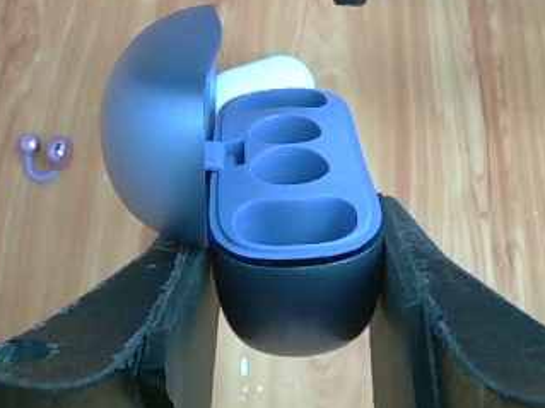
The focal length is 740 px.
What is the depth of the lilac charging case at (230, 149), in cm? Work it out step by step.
True size ≈ 6.0 cm
Opposite edges: (135, 38), (371, 312)
Size in the image = √((371 - 135)² + (312 - 38)²) = 362 px
Distance from the camera = focal length × true size / size in the image = 740 × 6.0 / 362 = 12.3 cm
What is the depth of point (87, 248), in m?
0.391
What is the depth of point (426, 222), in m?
0.439
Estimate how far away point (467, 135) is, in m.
0.475
